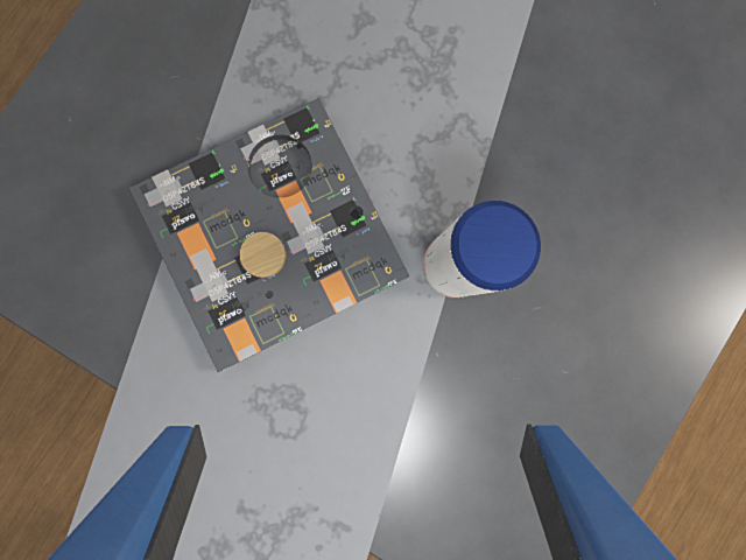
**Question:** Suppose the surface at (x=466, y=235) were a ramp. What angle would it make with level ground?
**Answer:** 1 deg

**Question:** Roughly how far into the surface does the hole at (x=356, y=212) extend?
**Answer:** 1.2cm

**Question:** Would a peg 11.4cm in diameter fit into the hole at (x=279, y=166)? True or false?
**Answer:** false

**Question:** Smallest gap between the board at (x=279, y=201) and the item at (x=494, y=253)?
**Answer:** 1.3cm

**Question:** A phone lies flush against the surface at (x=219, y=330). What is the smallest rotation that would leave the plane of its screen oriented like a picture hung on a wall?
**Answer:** 90 deg

